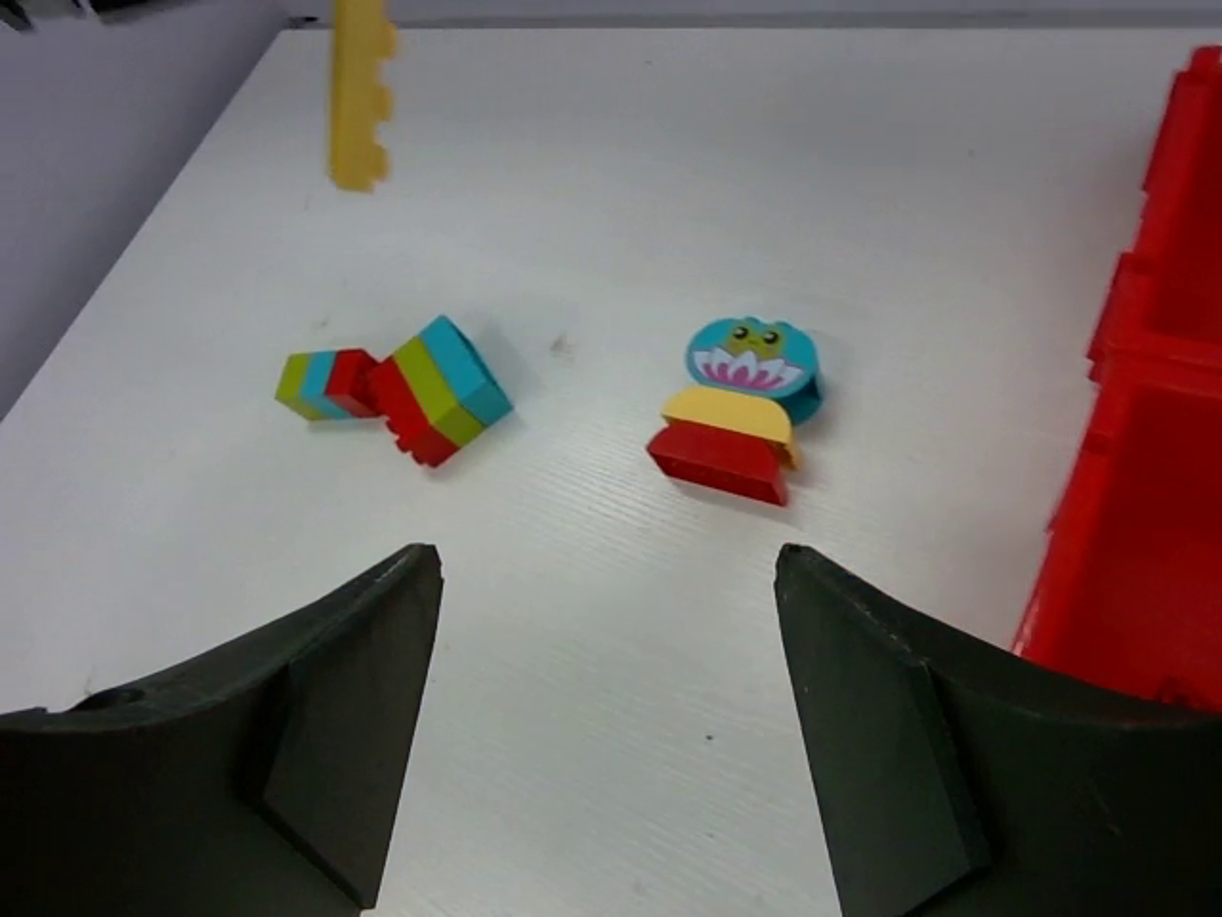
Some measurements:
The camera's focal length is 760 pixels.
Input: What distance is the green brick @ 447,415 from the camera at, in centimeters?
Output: ~40cm
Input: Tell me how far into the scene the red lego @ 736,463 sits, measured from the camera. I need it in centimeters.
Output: ~33cm
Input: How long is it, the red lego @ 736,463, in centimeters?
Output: ~6cm
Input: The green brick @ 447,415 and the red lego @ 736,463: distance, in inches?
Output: ~6in
